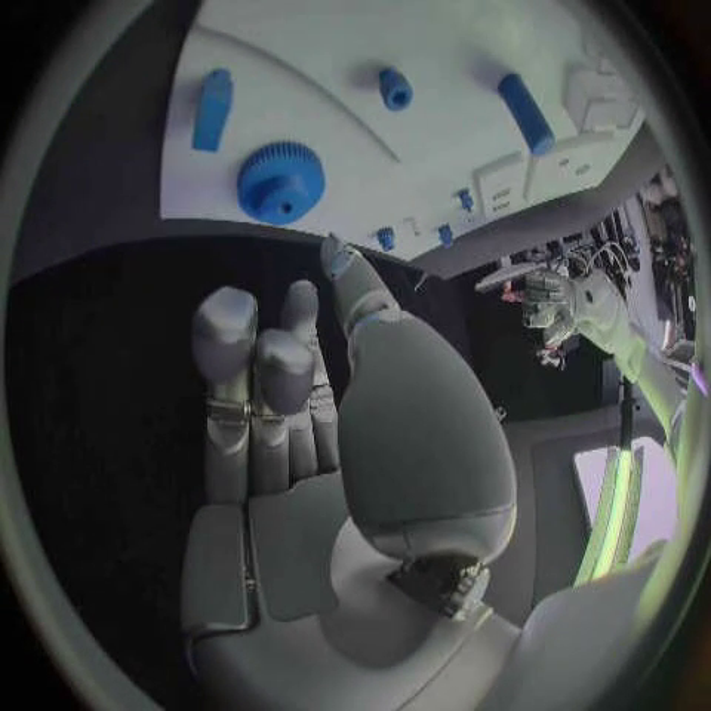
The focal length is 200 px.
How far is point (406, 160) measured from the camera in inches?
4.63

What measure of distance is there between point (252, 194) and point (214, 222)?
0.174 ft

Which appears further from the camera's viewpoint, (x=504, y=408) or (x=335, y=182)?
(x=504, y=408)

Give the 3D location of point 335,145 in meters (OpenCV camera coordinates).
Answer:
(-0.009, -0.105, 0.100)

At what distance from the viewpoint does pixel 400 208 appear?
0.194m

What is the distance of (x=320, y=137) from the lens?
3.58 inches

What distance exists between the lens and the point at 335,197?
6.02 inches

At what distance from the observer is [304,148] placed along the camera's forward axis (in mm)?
94

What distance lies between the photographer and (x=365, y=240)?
24.9 centimetres

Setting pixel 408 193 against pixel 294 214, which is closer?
pixel 294 214

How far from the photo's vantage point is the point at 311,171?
0.340ft

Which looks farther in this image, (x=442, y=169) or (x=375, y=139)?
(x=442, y=169)

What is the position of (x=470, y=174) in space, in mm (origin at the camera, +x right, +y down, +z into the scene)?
(118, -141, 144)

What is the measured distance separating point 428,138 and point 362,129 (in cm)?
4.7

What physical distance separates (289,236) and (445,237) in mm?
219

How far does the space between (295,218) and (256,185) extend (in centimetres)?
3.8

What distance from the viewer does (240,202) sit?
0.104 m
